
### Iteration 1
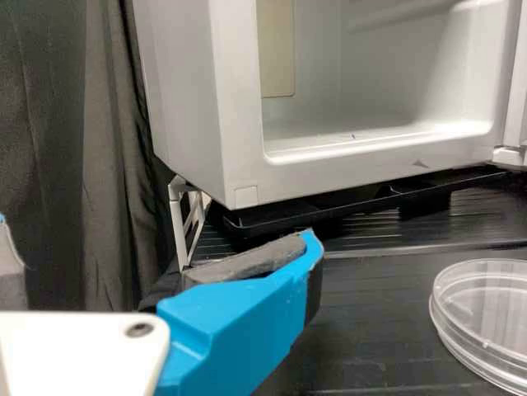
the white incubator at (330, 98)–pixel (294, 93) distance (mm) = 61
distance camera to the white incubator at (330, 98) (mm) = 609

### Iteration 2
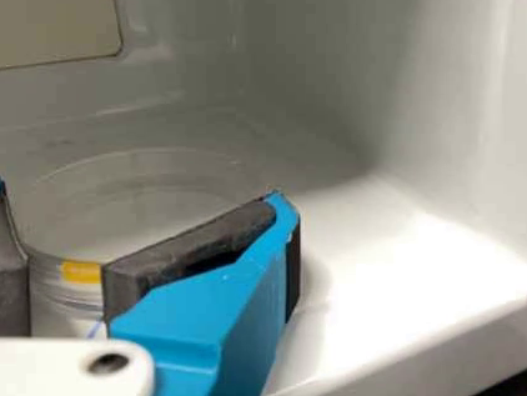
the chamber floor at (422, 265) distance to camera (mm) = 201
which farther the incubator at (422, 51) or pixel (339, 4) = pixel (339, 4)
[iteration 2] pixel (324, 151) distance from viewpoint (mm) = 303
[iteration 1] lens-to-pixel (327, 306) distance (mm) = 223
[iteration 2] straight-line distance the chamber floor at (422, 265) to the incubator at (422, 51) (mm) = 81
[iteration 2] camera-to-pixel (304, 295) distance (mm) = 192
